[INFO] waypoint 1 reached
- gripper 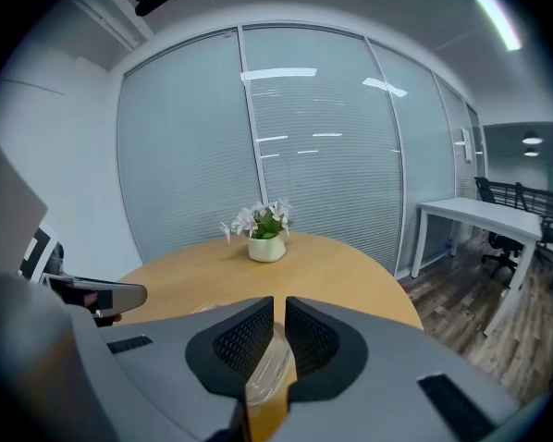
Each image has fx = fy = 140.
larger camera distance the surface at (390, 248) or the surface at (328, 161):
the surface at (390, 248)
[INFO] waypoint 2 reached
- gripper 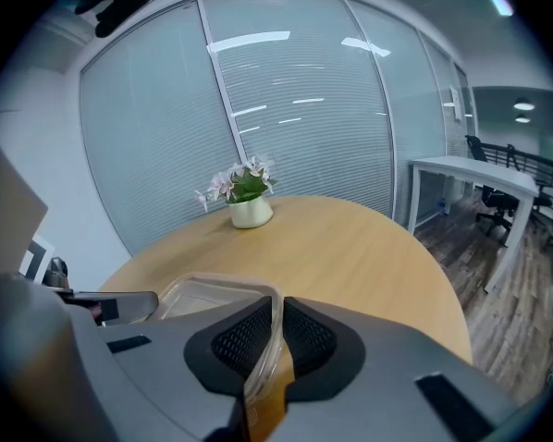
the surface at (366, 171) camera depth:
0.86 m
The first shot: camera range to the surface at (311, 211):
0.87 m
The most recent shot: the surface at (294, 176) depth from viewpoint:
0.81 m
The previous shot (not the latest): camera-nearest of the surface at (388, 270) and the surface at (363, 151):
the surface at (363, 151)
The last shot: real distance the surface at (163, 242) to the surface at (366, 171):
1.27 m
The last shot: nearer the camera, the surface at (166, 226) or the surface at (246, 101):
the surface at (246, 101)
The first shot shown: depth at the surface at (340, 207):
0.87 m
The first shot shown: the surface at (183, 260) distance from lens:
0.54 m
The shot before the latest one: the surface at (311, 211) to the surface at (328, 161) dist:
0.33 m
